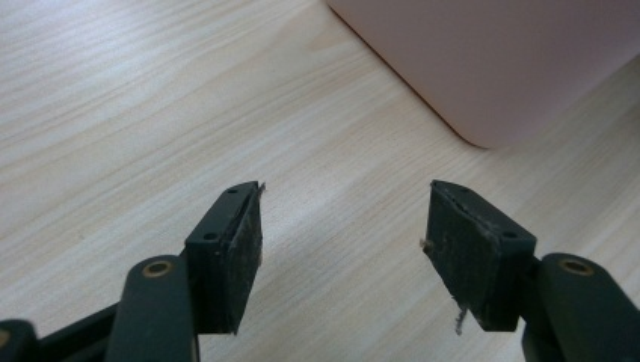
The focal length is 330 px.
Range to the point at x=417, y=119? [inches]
I'd say 6.6 inches.
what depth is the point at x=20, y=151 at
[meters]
0.146 meters or so.
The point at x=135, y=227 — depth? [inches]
Looks like 5.4 inches.
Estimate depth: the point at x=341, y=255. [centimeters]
Its depth is about 13.8 centimeters.
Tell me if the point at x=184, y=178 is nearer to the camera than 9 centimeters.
no
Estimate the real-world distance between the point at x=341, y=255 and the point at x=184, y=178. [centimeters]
~7.8 centimeters
